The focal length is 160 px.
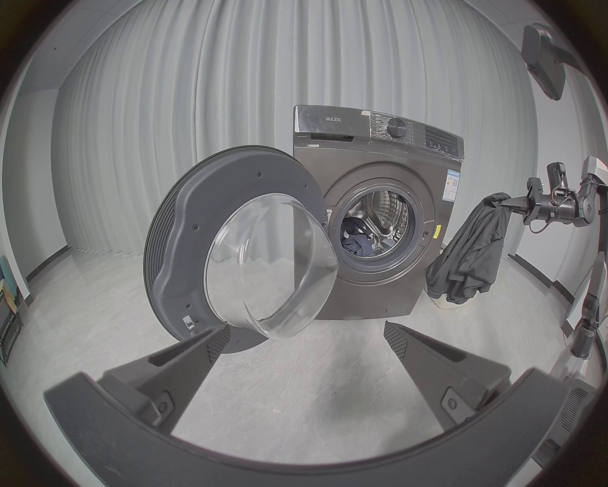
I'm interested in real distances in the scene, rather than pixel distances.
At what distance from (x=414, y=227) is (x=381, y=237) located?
1.106ft

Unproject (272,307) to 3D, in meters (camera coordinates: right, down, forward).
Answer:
(-0.076, 0.160, 0.390)

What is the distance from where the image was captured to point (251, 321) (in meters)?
0.234

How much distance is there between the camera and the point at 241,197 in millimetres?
237

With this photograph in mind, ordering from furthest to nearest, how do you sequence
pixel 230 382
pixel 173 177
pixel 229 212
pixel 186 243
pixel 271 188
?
1. pixel 173 177
2. pixel 230 382
3. pixel 271 188
4. pixel 229 212
5. pixel 186 243

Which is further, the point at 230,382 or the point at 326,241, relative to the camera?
the point at 230,382

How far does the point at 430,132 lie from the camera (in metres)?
0.372

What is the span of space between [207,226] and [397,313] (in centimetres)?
86.1

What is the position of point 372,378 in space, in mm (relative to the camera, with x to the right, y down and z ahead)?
(259, 507, 476)

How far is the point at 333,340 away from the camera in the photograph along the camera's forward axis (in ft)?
2.110

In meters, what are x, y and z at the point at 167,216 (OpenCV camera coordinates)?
(-0.177, -0.034, 0.175)

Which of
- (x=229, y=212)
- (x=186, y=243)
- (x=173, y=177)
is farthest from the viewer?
(x=173, y=177)

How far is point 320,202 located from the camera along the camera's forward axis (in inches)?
16.53

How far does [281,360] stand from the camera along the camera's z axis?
0.554 m

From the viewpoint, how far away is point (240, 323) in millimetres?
269

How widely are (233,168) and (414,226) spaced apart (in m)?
0.591

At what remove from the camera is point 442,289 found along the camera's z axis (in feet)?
1.222

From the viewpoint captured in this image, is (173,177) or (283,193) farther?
(173,177)

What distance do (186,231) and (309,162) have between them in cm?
37.7

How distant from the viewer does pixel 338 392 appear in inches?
17.32

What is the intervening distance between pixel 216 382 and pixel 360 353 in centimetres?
57.1

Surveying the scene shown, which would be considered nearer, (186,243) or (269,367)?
(186,243)

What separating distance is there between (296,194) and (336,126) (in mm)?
247
